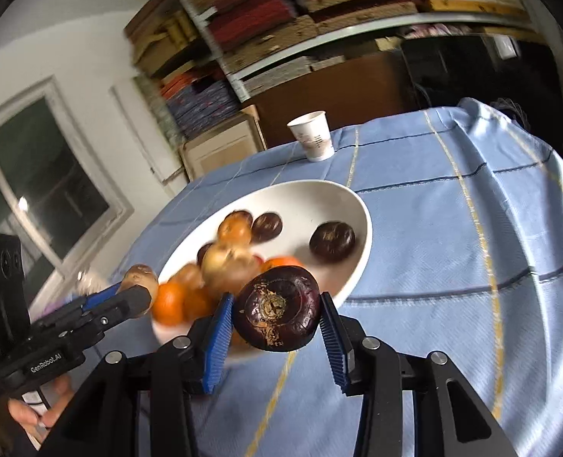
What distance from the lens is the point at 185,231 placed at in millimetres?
450

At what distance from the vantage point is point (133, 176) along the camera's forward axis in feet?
4.250

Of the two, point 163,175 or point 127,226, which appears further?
point 163,175

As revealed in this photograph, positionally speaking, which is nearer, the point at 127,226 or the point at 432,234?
the point at 432,234

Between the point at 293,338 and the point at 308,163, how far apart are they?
39.7 centimetres

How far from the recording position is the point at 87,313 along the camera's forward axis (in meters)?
0.104

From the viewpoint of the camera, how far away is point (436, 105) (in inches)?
31.88

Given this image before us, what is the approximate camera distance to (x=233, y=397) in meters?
0.153

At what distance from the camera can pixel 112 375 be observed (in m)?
0.051

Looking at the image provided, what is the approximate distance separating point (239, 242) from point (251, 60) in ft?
4.034

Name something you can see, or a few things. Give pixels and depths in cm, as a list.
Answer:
- dark purple round fruit [278, 313]: 10.7 cm

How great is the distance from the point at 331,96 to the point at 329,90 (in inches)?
1.32

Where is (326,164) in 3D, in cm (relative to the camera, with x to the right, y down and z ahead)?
(8.1, -11.4, 40.9)

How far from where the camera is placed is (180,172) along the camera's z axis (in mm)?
1602

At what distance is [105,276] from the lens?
1.058 metres

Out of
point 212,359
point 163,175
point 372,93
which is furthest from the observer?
point 163,175

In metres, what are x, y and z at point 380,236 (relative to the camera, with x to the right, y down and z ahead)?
(0.100, 0.007, 0.225)

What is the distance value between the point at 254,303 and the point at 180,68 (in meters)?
1.828
